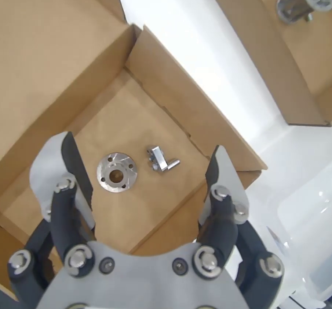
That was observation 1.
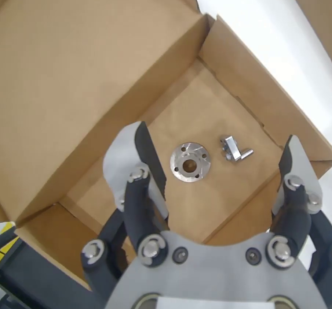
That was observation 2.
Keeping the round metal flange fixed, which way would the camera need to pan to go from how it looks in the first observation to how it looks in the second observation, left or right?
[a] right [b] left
[b]
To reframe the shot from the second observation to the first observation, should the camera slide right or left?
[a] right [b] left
[a]
